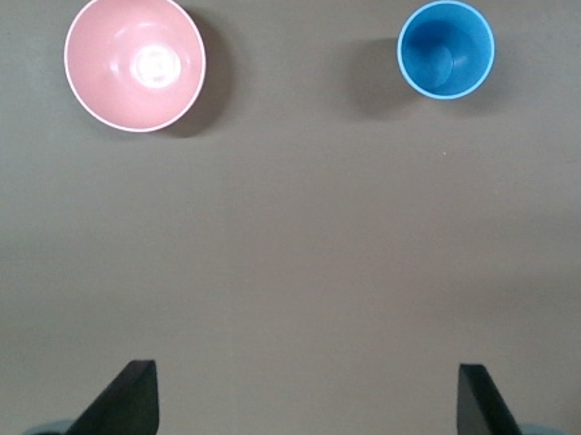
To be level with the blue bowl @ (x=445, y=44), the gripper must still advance 0.385 metres.
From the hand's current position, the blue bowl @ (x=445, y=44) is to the right.
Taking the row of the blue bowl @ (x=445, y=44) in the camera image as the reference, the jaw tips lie below it.
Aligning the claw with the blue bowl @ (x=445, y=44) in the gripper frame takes 0.116 metres right and 0.163 metres up.
